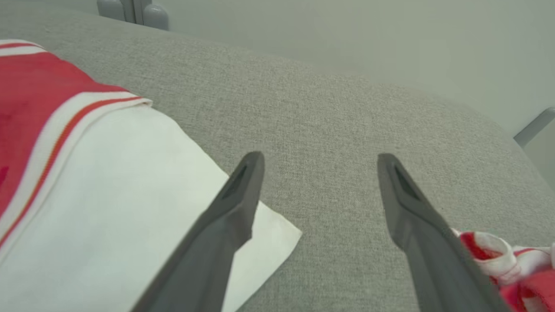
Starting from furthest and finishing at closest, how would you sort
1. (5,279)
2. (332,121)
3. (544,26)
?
(544,26)
(332,121)
(5,279)

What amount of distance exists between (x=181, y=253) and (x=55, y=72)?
0.509 feet

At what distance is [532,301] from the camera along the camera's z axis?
13.6cm

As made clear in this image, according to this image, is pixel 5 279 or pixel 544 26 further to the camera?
pixel 544 26

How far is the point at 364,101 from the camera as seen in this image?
0.255 meters

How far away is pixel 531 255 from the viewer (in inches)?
5.93

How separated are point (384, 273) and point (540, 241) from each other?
145 mm

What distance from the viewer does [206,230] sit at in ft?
0.256

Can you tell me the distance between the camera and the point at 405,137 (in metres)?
0.233

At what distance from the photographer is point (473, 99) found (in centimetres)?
61.3

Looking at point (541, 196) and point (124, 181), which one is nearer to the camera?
point (124, 181)

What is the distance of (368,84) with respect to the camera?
0.287 metres

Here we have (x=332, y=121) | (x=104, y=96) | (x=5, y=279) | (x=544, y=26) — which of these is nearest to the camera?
(x=5, y=279)

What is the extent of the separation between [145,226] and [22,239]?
1.84 inches

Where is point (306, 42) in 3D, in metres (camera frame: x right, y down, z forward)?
(0.053, -0.213, 0.532)

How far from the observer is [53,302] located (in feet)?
0.390

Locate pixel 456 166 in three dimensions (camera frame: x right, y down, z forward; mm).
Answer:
(146, 9, 226)

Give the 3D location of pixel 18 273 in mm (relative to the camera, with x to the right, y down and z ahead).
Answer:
(-101, 46, 122)

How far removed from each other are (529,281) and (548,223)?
0.408 feet

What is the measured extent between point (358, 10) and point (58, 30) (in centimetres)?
43.1

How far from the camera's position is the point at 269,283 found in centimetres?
13.9

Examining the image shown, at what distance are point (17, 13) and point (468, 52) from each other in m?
0.662

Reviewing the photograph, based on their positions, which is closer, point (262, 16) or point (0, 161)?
point (0, 161)
